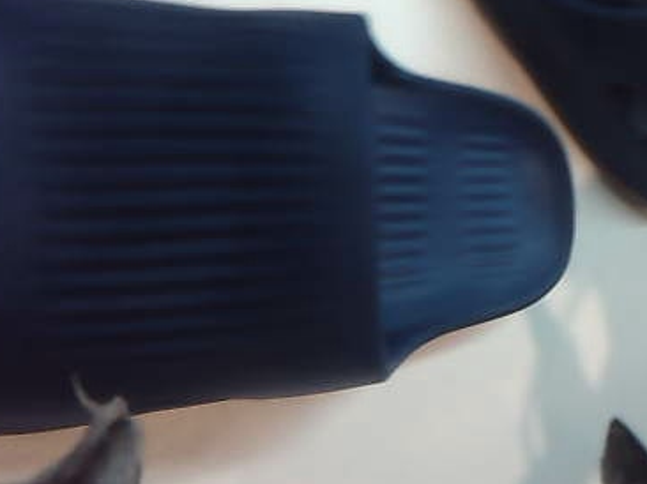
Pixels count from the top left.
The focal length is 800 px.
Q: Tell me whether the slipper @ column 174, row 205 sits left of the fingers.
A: Yep
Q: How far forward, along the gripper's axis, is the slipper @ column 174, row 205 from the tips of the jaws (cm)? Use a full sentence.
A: To be level with the slipper @ column 174, row 205, the gripper must still advance 8.0 cm.
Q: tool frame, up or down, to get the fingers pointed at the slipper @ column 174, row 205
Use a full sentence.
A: In the gripper's frame, the vertical direction toward the slipper @ column 174, row 205 is down.
